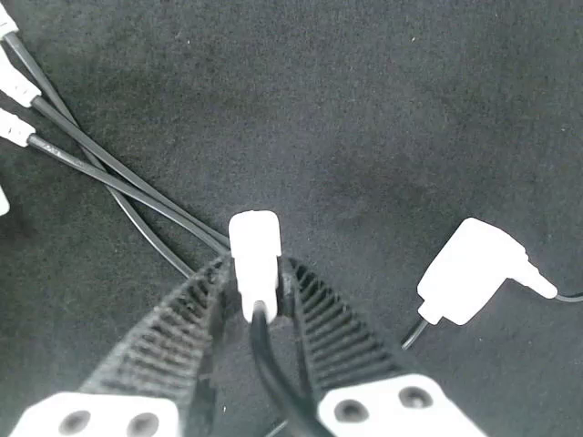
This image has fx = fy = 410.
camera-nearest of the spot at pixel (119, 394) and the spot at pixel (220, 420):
the spot at pixel (119, 394)
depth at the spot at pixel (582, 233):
9.1 in
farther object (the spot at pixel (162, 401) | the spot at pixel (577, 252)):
the spot at pixel (577, 252)
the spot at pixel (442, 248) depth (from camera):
8.7 in
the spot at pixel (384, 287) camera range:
8.6 in
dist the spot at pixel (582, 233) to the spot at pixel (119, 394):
9.9 in
